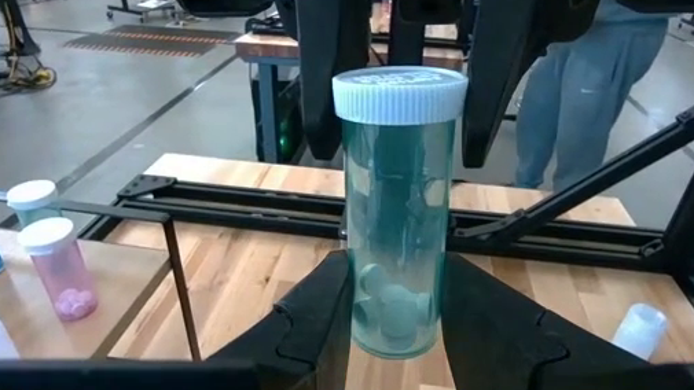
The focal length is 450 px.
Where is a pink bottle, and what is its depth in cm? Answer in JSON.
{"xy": [48, 239], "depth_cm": 24.6}
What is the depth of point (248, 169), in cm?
74.1
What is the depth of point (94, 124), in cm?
276.5
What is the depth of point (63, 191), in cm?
211.5
